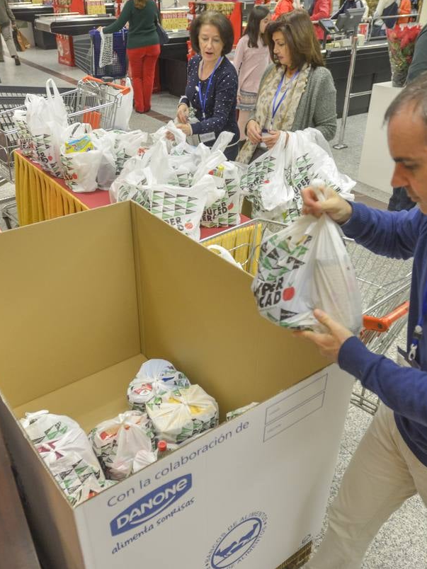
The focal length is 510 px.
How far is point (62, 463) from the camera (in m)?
1.54
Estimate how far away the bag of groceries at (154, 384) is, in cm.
187.8
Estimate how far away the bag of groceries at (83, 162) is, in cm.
246.1
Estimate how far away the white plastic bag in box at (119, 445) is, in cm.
160.3
